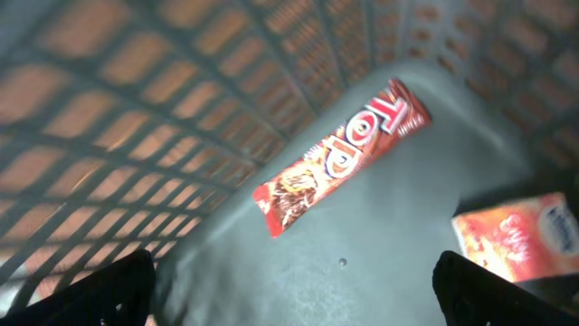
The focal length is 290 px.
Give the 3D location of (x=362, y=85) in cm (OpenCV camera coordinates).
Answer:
(6.6, -7.3, 27.5)

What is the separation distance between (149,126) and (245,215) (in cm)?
15.7

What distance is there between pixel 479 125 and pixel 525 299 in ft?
0.733

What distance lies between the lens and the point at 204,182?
0.235m

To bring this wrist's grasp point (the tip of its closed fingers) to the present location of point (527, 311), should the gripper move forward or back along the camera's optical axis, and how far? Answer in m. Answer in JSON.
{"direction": "back", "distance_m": 0.038}

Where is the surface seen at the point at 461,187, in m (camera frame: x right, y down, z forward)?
(0.142, 0.021, 0.244)

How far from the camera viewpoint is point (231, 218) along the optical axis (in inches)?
11.61

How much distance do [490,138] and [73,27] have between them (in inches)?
11.07

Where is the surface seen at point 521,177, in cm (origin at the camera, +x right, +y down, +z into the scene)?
(18.3, 1.2, 23.2)

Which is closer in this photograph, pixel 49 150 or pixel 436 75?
pixel 49 150

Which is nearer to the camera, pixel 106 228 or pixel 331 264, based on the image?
pixel 106 228

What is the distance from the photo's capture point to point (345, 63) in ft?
0.771

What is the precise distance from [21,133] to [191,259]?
0.702 feet

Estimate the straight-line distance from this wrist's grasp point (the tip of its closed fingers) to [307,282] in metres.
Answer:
0.187

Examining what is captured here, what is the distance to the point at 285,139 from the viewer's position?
0.867ft

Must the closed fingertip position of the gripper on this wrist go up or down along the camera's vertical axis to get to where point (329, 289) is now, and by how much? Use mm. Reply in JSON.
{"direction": "down", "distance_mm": 78}

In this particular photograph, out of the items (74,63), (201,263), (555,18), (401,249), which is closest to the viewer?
(74,63)

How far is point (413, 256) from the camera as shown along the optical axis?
246mm

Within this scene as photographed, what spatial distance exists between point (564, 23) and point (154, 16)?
0.198m

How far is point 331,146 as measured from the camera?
0.263 metres

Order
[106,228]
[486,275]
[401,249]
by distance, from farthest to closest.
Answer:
[401,249] → [106,228] → [486,275]

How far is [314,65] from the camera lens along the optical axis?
210 mm

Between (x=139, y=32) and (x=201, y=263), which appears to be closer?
(x=139, y=32)

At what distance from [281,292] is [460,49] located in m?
0.251

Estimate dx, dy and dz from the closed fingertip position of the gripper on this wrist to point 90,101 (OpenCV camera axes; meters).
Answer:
(-0.086, -0.060, 0.031)

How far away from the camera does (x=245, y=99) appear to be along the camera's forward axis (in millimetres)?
189

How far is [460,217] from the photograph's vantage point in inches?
8.70
